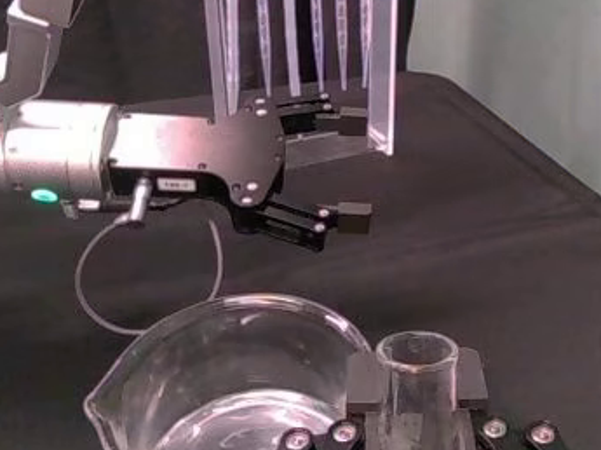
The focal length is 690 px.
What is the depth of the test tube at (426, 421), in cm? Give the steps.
Real size ≈ 1.7 cm
Opposite edges: (380, 422), (457, 421)
Apparent size = √((457 - 380)² + (422 - 421)²) = 77 px
Depth = focal length × real size / apparent size = 690 × 1.7 / 77 = 15.2 cm
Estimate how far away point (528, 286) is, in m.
0.47
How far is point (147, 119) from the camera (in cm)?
40.0
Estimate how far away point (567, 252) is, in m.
0.51
